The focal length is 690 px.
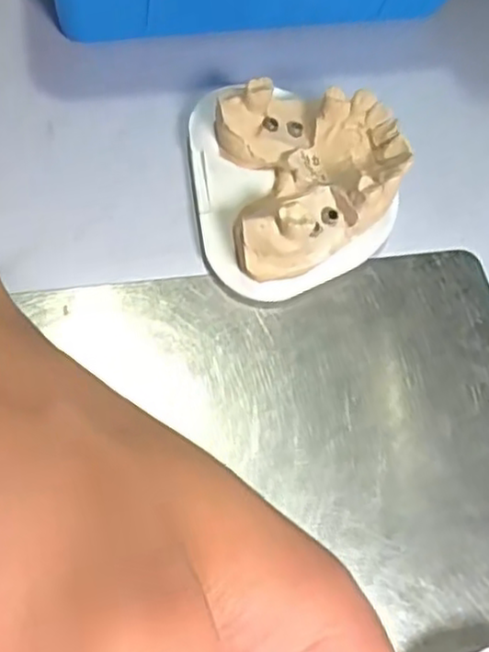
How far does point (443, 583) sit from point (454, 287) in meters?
0.086

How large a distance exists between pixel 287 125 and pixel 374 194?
0.042 meters

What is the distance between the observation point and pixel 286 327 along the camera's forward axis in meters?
0.218

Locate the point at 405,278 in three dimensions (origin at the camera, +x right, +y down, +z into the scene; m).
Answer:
(0.051, -0.017, 0.230)

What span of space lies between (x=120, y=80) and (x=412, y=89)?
11.0 centimetres

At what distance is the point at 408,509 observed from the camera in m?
0.209

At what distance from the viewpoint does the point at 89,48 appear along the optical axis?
0.777 ft

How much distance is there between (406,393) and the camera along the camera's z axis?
21.8 centimetres

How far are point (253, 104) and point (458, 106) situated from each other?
0.297 feet

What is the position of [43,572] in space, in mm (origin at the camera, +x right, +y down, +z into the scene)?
(-26, 31, 93)

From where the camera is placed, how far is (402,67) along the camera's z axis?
25.7cm

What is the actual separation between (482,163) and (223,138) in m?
0.097

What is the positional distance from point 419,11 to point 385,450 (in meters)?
0.165

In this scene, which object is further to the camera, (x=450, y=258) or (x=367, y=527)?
(x=450, y=258)

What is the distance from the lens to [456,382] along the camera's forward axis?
222mm

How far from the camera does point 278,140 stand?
0.220 m

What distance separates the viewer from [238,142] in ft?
0.705

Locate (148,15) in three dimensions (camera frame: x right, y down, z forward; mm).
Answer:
(-34, -110, 227)

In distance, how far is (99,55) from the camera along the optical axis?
9.30 inches
